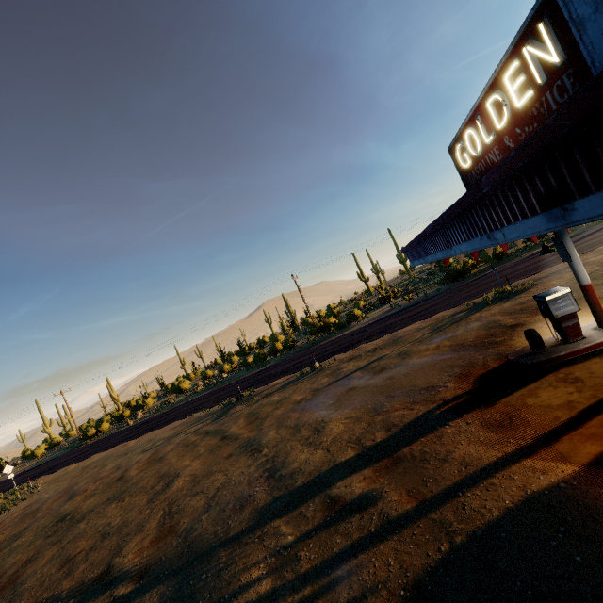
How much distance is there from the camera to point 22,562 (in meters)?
12.0

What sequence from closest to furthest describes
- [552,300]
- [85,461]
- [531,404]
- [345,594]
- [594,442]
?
[345,594], [594,442], [531,404], [552,300], [85,461]

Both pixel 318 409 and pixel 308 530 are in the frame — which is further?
pixel 318 409

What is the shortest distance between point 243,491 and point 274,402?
26.5 ft

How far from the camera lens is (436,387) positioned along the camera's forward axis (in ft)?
33.3

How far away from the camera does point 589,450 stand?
5.23 m

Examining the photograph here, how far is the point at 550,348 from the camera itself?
8.93 meters

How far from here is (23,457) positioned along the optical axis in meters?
61.9

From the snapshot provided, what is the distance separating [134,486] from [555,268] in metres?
25.1

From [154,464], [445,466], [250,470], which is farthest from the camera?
[154,464]

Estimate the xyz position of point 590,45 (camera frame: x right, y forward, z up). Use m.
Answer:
(3.69, 3.85, 3.26)

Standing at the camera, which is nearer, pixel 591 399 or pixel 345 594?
pixel 345 594

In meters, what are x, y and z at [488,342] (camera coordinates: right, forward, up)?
(7.34, 11.84, -1.61)

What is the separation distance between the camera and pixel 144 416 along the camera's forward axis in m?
38.7

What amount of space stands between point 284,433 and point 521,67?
41.3 ft

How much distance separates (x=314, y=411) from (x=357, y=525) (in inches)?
288

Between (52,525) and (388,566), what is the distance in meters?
18.1

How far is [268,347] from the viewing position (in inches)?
2303

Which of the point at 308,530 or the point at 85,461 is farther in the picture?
the point at 85,461

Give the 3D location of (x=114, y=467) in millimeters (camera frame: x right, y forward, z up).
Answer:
(-12358, 19922, -10988)

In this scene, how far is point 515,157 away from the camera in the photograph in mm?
2635

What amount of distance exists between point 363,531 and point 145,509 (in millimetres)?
9684

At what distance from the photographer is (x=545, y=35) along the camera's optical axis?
4328mm
